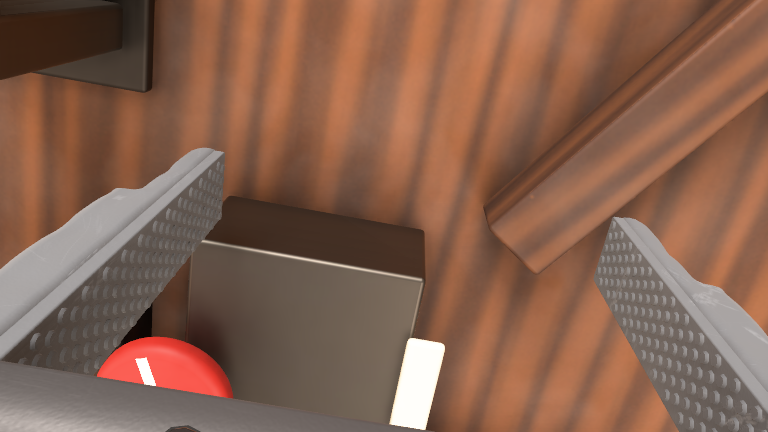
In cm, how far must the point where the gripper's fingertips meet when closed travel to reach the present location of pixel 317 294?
5.4

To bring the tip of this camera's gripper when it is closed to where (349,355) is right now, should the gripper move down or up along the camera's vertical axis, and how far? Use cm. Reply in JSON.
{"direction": "down", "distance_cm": 5.5}

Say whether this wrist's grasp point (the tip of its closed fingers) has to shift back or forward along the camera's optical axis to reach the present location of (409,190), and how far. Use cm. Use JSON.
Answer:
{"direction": "forward", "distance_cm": 6.3}

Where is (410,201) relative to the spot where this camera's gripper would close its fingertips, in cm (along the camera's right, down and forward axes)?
(0.2, -0.7, 6.5)

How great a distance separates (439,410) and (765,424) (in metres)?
0.214

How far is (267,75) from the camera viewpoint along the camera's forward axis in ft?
0.841

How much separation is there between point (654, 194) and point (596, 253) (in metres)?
0.035

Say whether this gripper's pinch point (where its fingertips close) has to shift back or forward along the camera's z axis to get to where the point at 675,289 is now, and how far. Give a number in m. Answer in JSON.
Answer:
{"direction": "back", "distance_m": 0.051}

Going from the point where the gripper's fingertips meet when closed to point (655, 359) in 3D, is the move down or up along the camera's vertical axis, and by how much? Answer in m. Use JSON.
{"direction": "down", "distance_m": 0.036}

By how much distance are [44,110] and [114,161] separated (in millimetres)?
35

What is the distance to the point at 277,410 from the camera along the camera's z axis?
0.252 feet

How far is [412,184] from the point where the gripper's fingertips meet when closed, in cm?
6.4

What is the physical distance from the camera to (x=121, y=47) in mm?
247

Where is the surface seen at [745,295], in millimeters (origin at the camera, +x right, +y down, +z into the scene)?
(165, 36, 281)

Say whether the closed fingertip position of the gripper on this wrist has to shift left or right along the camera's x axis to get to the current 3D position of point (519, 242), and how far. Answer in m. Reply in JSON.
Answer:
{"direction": "right", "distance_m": 0.044}

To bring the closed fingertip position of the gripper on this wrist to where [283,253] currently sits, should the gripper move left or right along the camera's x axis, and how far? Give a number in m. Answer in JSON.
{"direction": "left", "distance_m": 0.048}

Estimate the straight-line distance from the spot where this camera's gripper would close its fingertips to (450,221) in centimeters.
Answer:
7.1

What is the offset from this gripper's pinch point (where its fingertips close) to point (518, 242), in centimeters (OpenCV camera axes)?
(4.4, 1.0, 3.9)

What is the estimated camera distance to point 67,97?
0.868ft

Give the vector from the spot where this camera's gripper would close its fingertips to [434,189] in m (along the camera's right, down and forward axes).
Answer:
(0.012, -0.012, 0.063)
